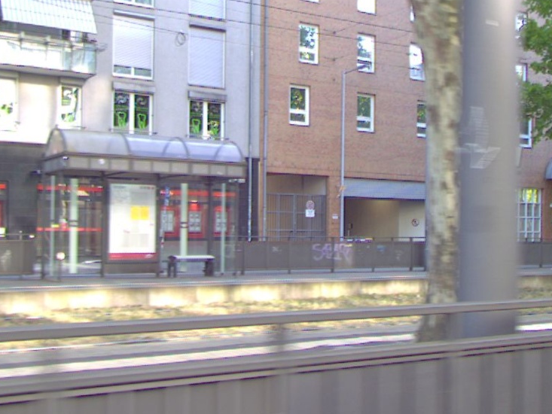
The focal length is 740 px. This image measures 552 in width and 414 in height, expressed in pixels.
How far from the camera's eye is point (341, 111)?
35.2 meters

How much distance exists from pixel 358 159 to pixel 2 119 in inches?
654

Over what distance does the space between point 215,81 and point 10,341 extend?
23254 mm

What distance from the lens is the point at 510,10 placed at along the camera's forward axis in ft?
10.0

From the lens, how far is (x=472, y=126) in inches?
120

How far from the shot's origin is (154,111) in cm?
2990

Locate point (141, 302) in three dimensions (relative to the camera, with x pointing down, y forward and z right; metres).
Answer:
(1.71, 13.63, -2.48)

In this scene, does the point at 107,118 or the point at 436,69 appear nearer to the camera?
the point at 436,69

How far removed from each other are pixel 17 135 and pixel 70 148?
13.0 meters

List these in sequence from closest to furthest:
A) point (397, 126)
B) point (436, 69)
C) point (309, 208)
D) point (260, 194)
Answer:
point (436, 69), point (260, 194), point (309, 208), point (397, 126)

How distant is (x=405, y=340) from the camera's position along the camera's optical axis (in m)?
7.64

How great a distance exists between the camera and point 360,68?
35.9 meters

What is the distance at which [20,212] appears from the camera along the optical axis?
88.3 feet

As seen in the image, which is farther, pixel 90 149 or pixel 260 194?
pixel 260 194

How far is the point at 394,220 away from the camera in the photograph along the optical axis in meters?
40.2

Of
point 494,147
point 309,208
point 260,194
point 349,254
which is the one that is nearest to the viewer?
point 494,147

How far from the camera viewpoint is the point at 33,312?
12564mm

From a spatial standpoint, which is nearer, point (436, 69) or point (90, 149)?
point (436, 69)

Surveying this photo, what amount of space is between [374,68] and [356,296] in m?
22.3

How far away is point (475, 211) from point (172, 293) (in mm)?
11658

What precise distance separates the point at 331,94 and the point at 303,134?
8.32 feet

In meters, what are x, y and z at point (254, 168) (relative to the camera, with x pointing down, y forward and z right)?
(-1.62, 32.48, -0.93)

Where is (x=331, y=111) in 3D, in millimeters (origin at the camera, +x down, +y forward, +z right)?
(-4304, 34926, 2616)
